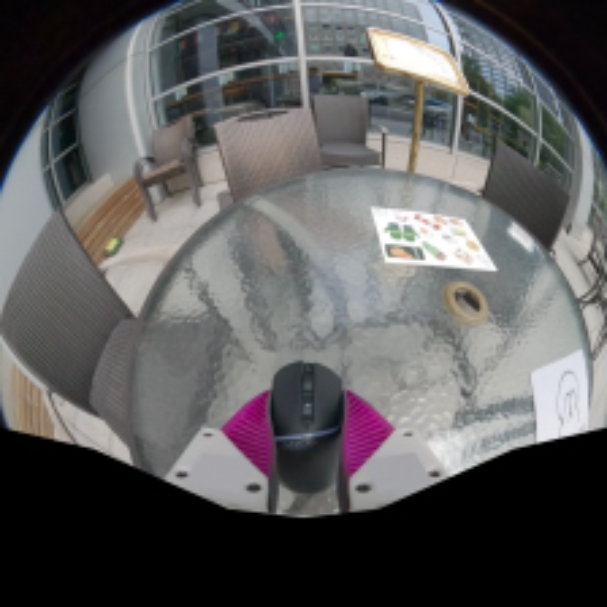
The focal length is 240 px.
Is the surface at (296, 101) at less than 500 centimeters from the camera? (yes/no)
yes

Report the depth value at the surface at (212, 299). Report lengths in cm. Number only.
30.3

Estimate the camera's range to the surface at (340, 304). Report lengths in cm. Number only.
28.2

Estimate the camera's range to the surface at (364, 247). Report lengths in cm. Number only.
34.3

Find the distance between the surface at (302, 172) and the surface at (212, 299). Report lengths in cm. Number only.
101.4

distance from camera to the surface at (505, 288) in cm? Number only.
27.8

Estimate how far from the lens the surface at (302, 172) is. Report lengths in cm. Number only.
106.8

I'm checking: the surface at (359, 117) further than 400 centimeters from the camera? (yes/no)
no

